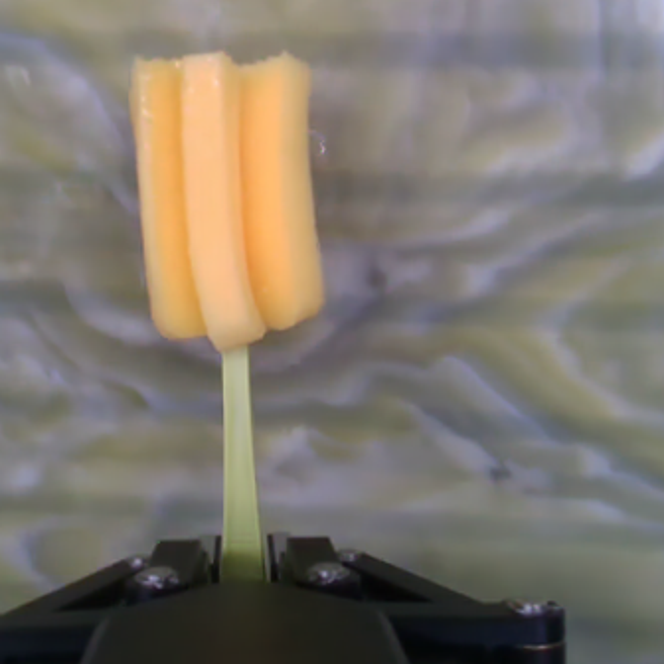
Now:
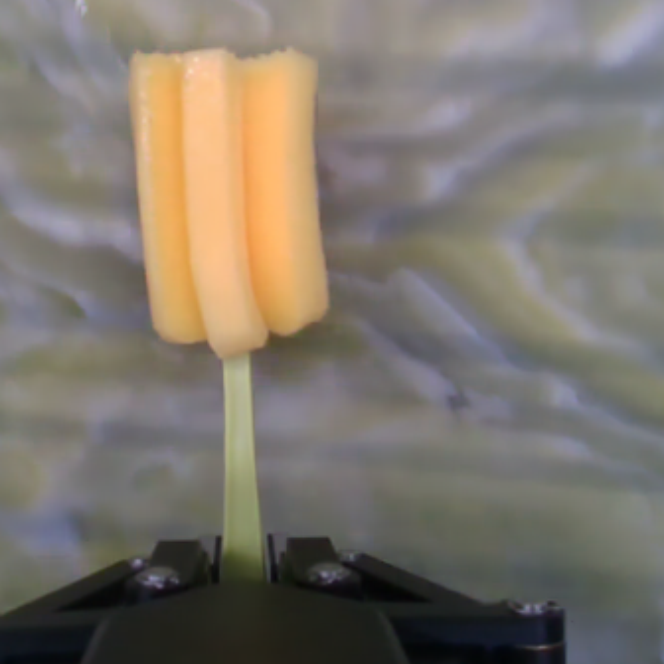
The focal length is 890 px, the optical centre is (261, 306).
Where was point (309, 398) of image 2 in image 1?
[360, 474]
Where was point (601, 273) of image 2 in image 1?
[630, 356]
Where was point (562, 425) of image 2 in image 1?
[596, 492]
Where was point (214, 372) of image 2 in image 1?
[271, 454]
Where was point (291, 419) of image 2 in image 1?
[337, 490]
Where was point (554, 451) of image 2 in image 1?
[589, 515]
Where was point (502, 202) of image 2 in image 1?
[539, 296]
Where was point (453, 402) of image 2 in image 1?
[495, 473]
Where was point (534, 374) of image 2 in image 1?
[570, 447]
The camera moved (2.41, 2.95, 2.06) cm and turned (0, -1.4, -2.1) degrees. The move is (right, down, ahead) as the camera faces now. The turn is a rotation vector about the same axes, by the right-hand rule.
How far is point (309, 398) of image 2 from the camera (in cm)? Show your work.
In image 1: (360, 474)
Lens distortion: small
Corrected for the turn = (360, 474) rotated by (0, 1.4, 2.1) degrees = (376, 478)
Shift in y = 478 − 398 = 80 px
Pixels from centre = 478 − 306 = 172 px
Depth = (focal length × move down − pixels from centre × move ahead) / shift = (890 × 2.95 − 172 × 2.06) / 80 = (2625.5 − 354.32) / 80 = 2271.18 / 80 = 28.4 cm
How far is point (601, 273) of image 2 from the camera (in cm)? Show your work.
In image 1: (630, 356)
Lens distortion: small
Corrected for the turn = (630, 356) rotated by (0, 1.4, 2.1) degrees = (654, 371)
Shift in y = 371 − 273 = 98 px
Pixels from centre = 371 − 306 = 65 px
Depth = (focal length × move down − pixels from centre × move ahead) / shift = (890 × 2.95 − 65 × 2.06) / 98 = (2625.5 − 133.9) / 98 = 2491.6 / 98 = 25.4 cm
